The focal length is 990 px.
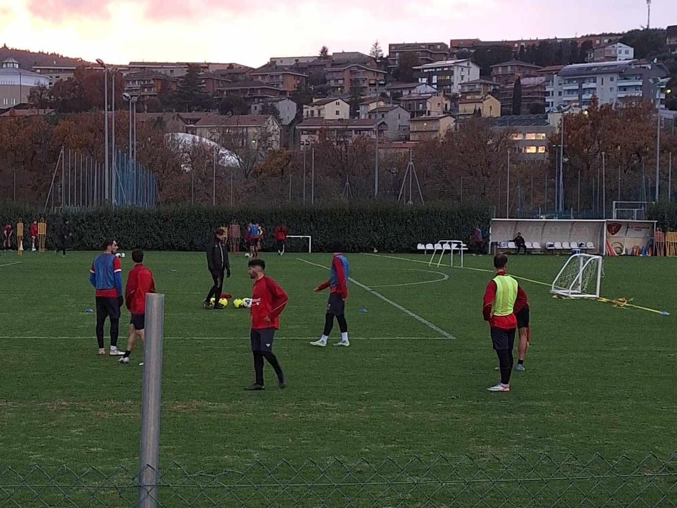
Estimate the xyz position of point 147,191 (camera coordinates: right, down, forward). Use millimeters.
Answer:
(-14963, -4880, 76960)

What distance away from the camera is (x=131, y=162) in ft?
222

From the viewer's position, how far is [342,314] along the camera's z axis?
56.9 ft

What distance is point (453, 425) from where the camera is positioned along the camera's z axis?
11.2 m

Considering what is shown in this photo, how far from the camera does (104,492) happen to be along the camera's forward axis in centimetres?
841

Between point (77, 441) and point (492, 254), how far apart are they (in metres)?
48.9

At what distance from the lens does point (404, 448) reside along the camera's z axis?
10.1m

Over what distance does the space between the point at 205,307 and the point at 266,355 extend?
11318 millimetres

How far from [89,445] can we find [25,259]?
126 ft

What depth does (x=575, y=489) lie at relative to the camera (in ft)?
29.3

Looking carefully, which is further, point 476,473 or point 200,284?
point 200,284

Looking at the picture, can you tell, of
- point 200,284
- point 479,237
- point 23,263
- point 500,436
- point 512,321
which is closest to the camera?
point 500,436

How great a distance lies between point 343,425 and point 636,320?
13.2 metres

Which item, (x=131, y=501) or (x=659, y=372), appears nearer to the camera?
(x=131, y=501)

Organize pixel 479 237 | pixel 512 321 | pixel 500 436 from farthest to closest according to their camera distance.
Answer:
pixel 479 237 > pixel 512 321 > pixel 500 436

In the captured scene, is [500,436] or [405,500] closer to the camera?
[405,500]

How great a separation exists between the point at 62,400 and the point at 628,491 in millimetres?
7039

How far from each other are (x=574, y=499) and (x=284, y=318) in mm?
13826

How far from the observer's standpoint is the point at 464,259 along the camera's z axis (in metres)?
50.4

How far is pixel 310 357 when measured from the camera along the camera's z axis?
16.1 m

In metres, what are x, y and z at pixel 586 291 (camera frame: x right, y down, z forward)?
(7.56, 1.15, 30.21)

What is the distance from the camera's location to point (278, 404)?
40.2 feet

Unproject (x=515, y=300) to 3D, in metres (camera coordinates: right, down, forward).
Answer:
(2.40, 0.63, 13.40)
